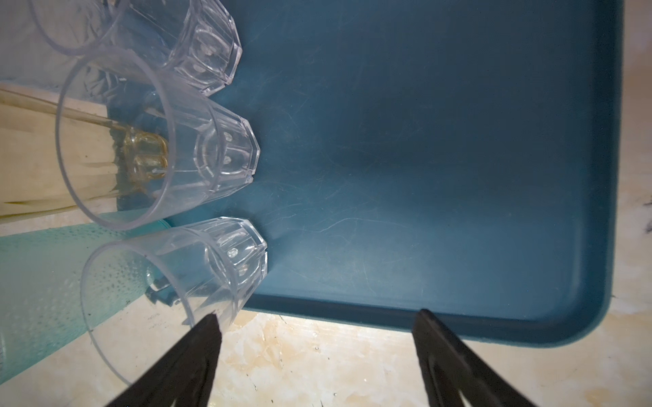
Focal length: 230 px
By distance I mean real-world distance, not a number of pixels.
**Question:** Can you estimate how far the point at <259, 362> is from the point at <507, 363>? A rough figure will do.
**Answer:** ~20 cm

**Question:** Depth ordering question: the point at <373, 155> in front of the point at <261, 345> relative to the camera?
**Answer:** yep

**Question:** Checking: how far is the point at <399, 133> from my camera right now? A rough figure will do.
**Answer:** ~16 cm

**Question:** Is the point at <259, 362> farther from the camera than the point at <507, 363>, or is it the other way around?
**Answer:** the point at <259, 362>

